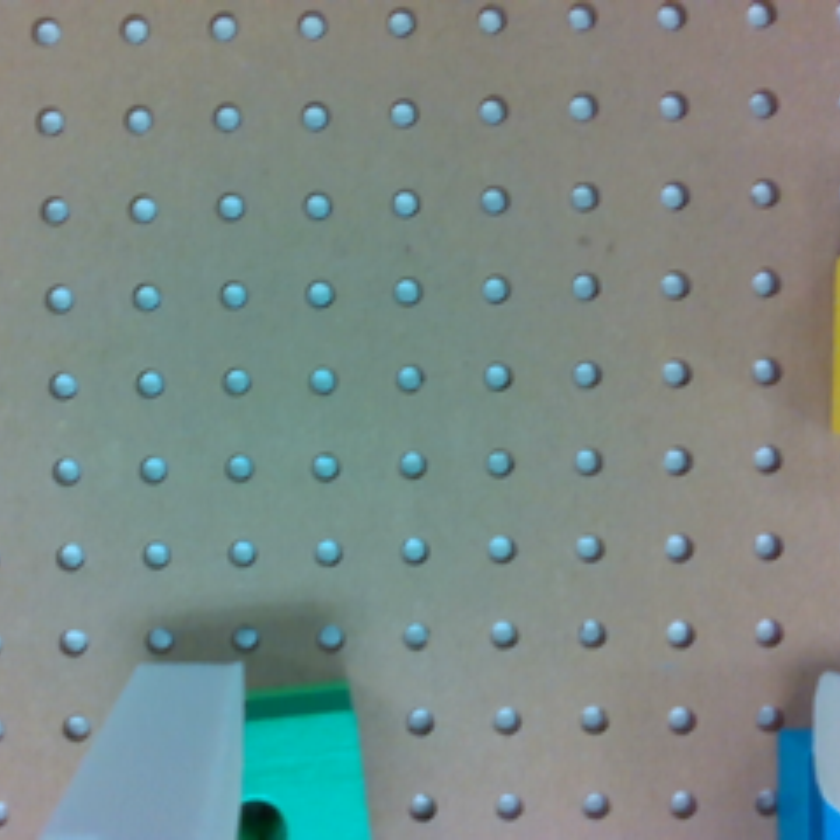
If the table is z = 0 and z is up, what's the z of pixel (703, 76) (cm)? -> 0.0
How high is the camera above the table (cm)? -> 30.6
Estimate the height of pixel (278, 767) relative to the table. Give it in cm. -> 3.0
